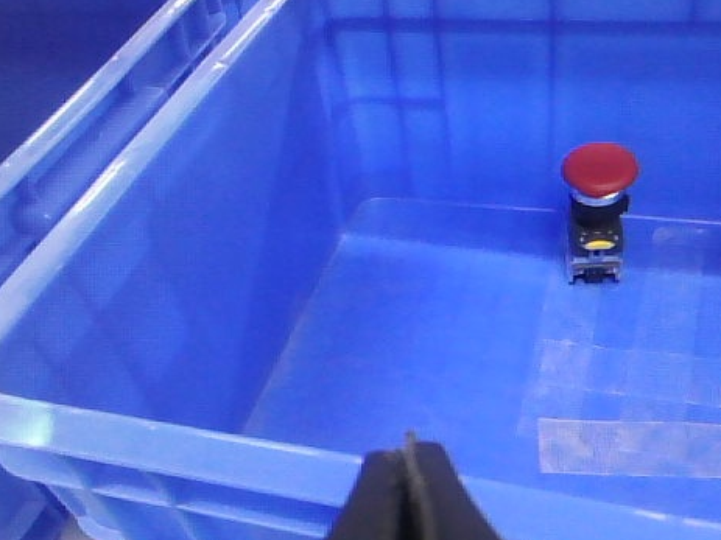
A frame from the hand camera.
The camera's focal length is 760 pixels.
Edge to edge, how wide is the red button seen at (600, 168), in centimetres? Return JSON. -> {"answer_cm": 3.8}
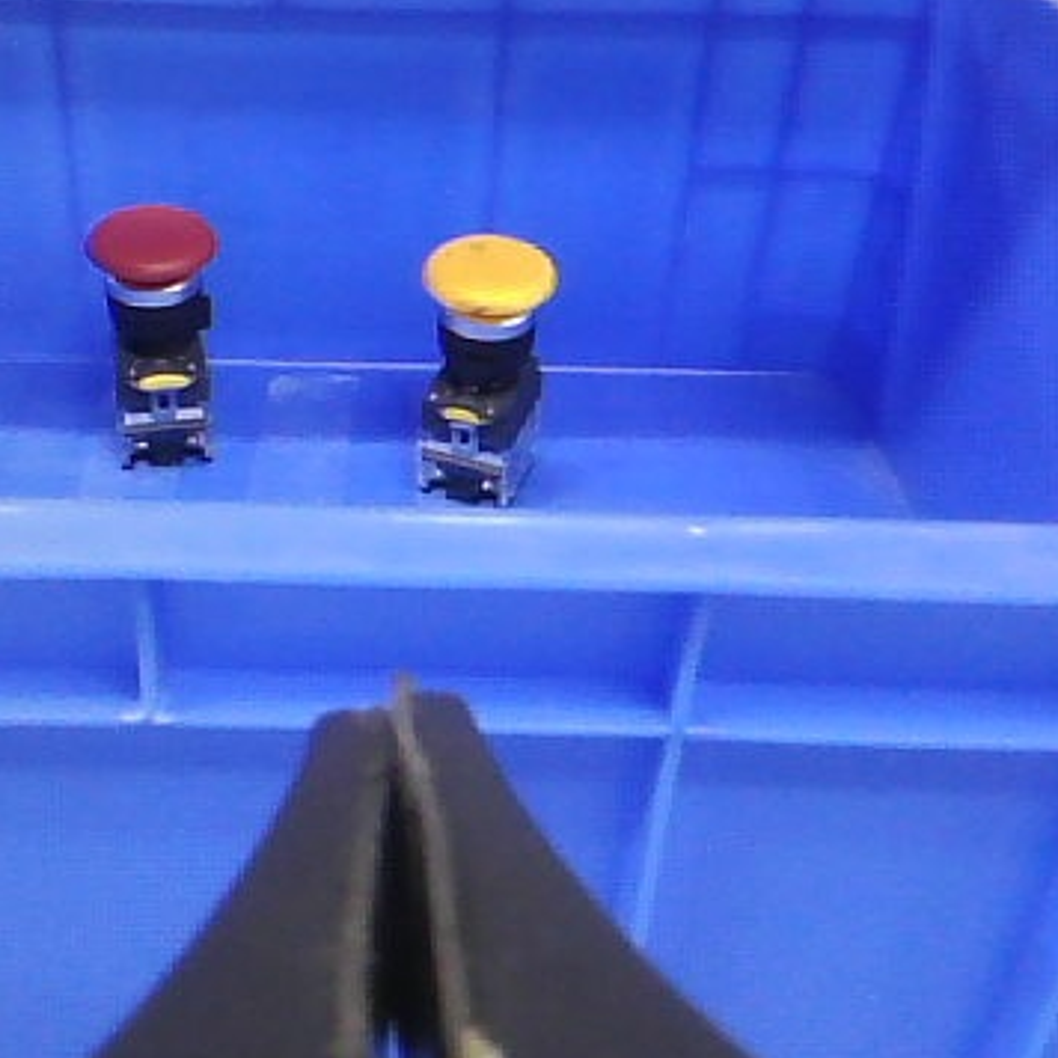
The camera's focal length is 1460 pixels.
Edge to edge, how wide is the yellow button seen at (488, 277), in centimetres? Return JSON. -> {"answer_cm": 3.8}
